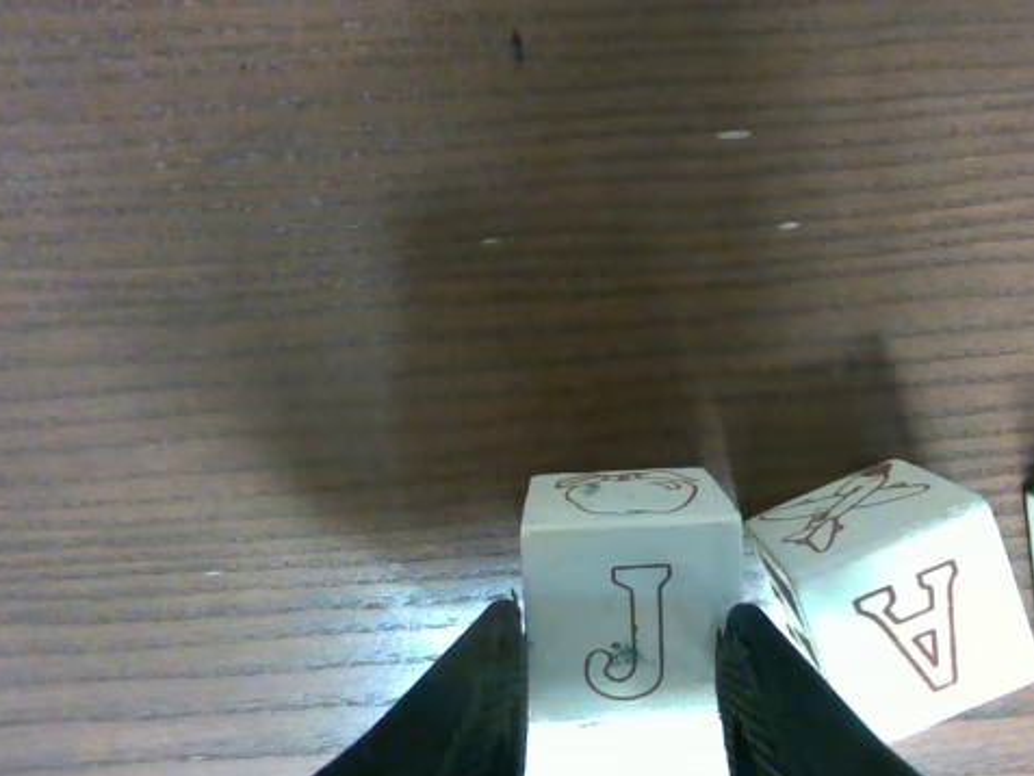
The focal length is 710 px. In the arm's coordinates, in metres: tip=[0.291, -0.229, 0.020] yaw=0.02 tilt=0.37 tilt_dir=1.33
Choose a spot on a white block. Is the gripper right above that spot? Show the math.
White block: pixel (629, 532)
Spot straight below the gripper: (616, 640)
Error right in the picture ≈ 0.001 m
Error up in the picture ≈ 0.016 m
Picture right, in the arm's axes = (cos(yaw), sin(yaw)) = (cos(0.02), sin(0.02)) = (1.000, 0.020)
Picture up, in the arm's axes = (-sin(yaw), cos(yaw)) = (-0.020, 1.000)
Move = error right * picture right + error up * picture up = 0.001 * (1.000, 0.020) + 0.016 * (-0.020, 1.000) = (0.001, 0.016) m
New position = tip + move = (0.291, -0.229) + (0.001, 0.016) = (0.292, -0.213) m
Length of the move = sqrt(0.001^2 + 0.016^2) = 0.016 m
Lined up (within 0.02 m)? 0.016 < 0.02, so yes
